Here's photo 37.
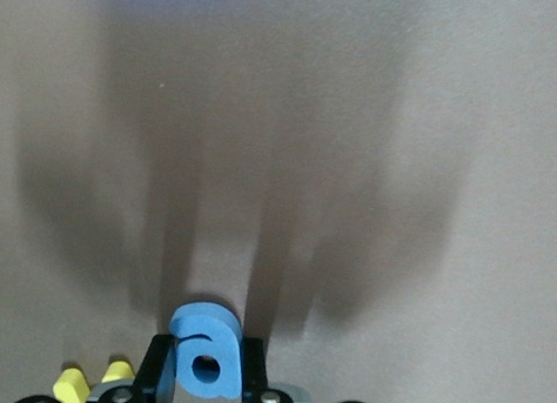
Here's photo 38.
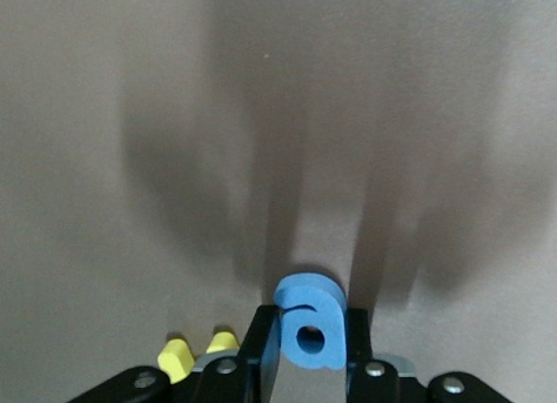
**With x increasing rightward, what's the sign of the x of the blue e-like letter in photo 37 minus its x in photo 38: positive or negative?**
negative

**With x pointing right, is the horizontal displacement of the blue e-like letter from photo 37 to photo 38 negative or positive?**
positive

